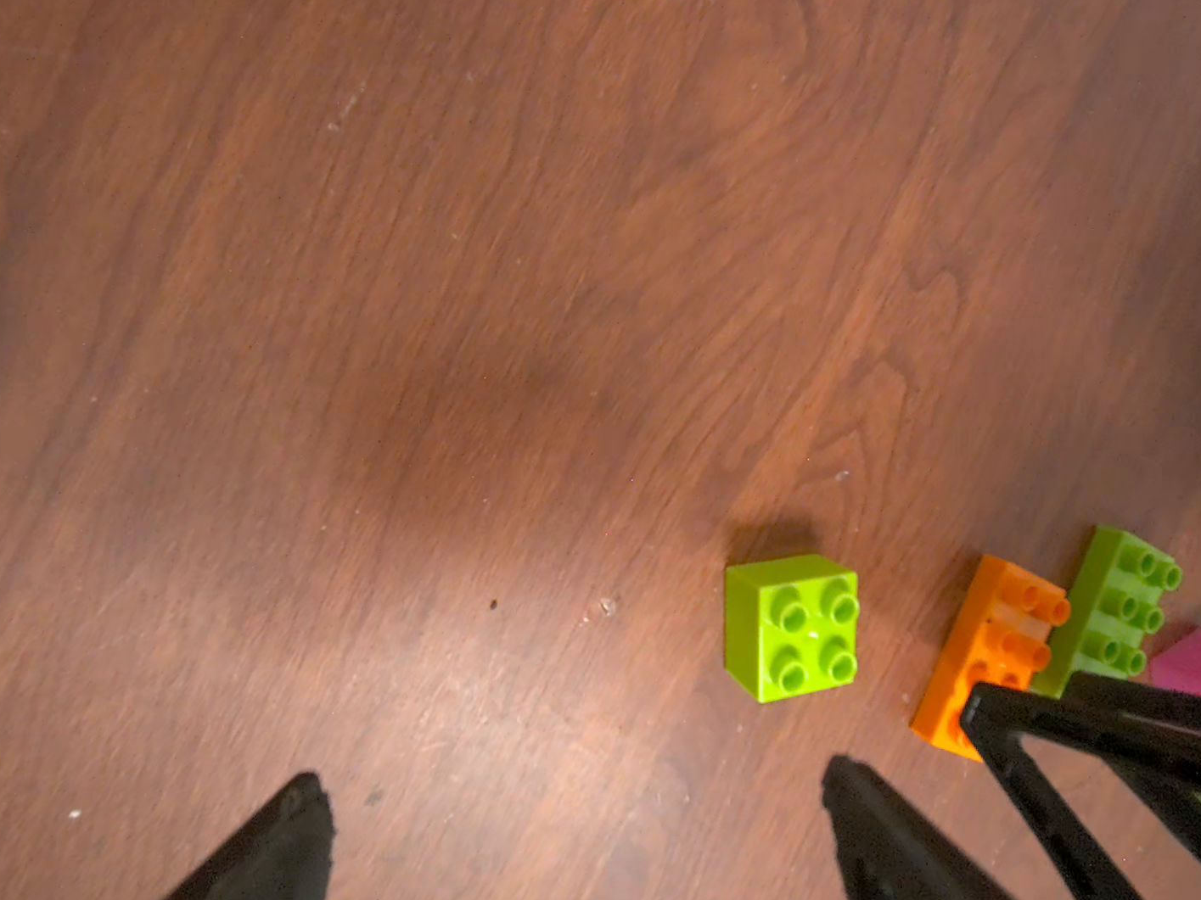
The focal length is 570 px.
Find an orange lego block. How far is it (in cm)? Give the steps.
Pixel: (1014, 607)
Opposite edges: (946, 643), (1030, 679)
Size in pixels = sqrt((1030 - 946)^2 + (679 - 643)^2) = 91 px
True size ≈ 3.3 cm
Distance = focal length * true size / size in pixels = 570 * 3.3 / 91 = 20.7 cm
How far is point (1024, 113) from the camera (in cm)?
18.3
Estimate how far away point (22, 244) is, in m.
0.119
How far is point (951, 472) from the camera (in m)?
0.193
